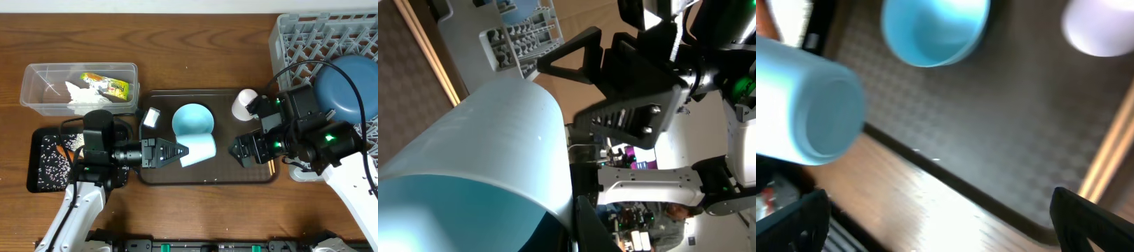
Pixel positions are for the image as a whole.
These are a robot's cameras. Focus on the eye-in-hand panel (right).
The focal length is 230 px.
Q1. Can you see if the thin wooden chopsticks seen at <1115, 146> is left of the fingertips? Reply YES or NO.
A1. NO

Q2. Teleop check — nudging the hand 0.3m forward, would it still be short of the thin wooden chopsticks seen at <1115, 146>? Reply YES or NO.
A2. NO

